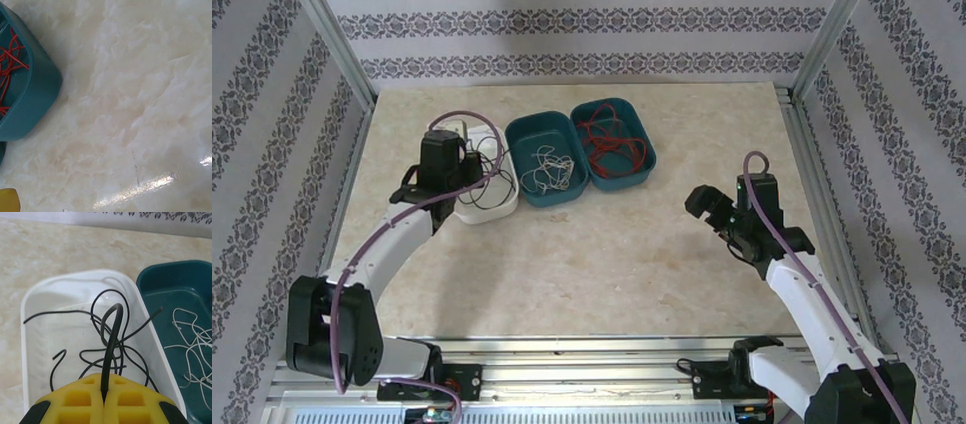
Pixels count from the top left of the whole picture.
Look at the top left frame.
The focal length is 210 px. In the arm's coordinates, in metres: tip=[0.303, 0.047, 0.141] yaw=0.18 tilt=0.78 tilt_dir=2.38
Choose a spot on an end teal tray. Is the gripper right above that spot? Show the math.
End teal tray: at (38, 91)
Where the gripper would land: (184, 174)
Gap right in the picture ≈ -0.162 m
Gap up in the picture ≈ 0.098 m
Picture right, in the arm's axes = (cos(yaw), sin(yaw)) = (cos(0.18), sin(0.18)) = (0.984, 0.179)
Picture up, in the arm's axes = (-sin(yaw), cos(yaw)) = (-0.179, 0.984)
Move = gap right * picture right + gap up * picture up = -0.162 * (0.984, 0.179) + 0.098 * (-0.179, 0.984) = (-0.177, 0.067) m
Goal = tip + move = (0.303, 0.047) + (-0.177, 0.067) = (0.126, 0.114) m
Length of the move = sqrt((-0.177)^2 + 0.067^2) = 0.189 m
Lined up (within 0.02 m)? 0.189 >= 0.02, so no
